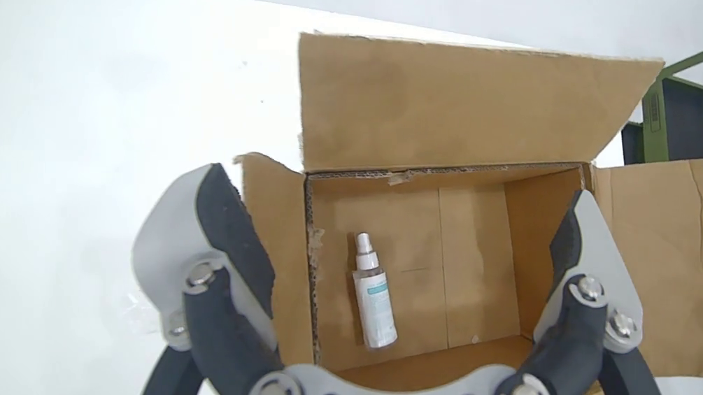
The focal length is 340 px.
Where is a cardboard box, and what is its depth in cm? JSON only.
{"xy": [459, 156], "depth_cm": 30.4}
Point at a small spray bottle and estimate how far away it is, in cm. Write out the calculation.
Location: (372, 289)
Edge pixels: (361, 233), (382, 346)
Size in the image = √((382 - 361)² + (346 - 233)²) = 115 px
Actual size ≈ 13.5 cm
Distance = focal length × actual size / size in the image = 340 × 13.5 / 115 = 39.9 cm
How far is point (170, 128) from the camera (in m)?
0.391
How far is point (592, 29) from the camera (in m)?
1.459
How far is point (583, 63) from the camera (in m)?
0.250
